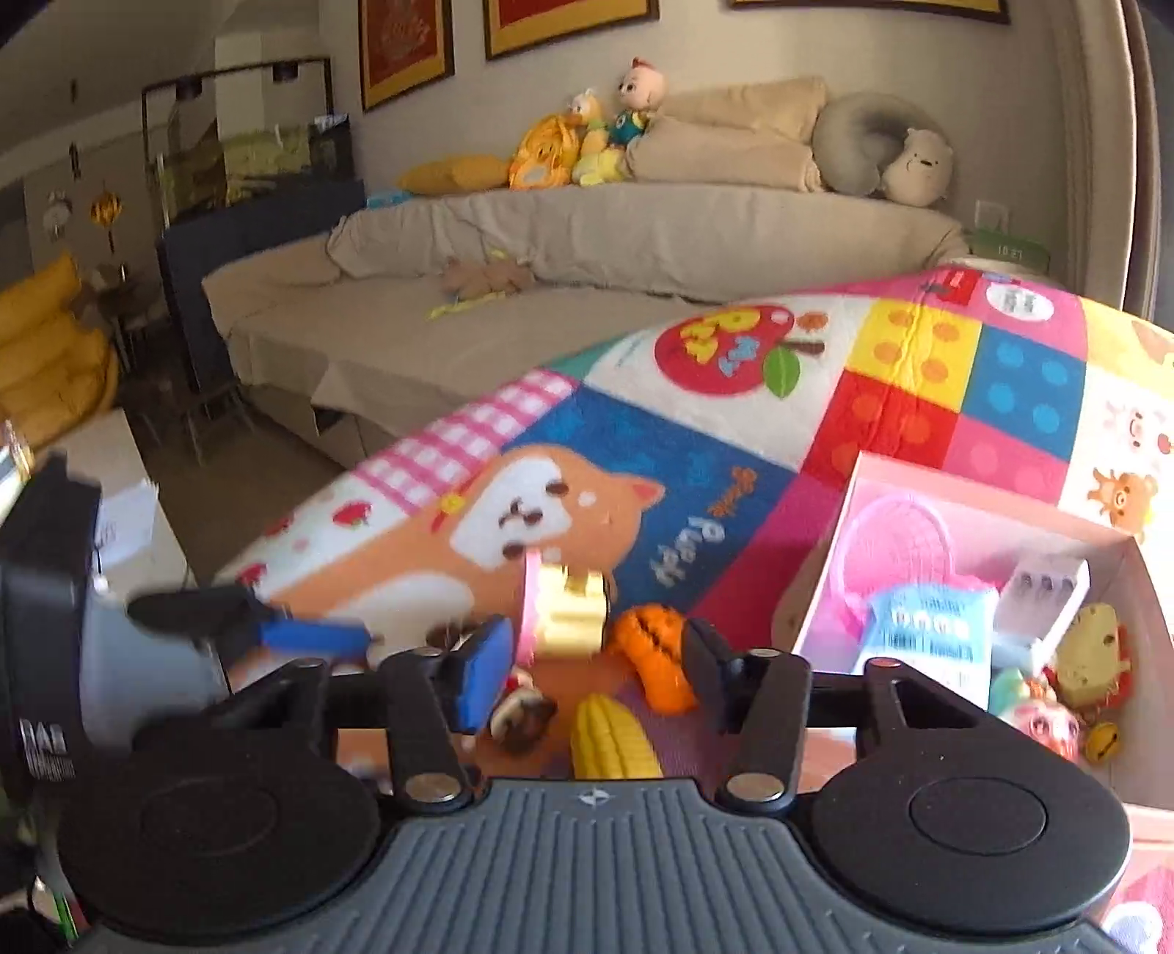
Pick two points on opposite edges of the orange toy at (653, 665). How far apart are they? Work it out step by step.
Real size ≈ 5.1 cm
Opposite edges: (644, 605), (661, 714)
Apparent size = sqrt((661 - 644)^2 + (714 - 605)^2) = 110 px
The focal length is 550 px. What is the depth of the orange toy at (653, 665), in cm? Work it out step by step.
Depth = focal length * real size / apparent size = 550 * 5.1 / 110 = 25.5 cm
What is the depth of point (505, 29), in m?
1.320
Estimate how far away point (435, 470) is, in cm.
40.9
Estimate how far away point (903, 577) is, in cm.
25.8
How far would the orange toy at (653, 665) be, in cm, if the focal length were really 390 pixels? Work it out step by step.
Depth = focal length * real size / apparent size = 390 * 5.1 / 110 = 18.1 cm
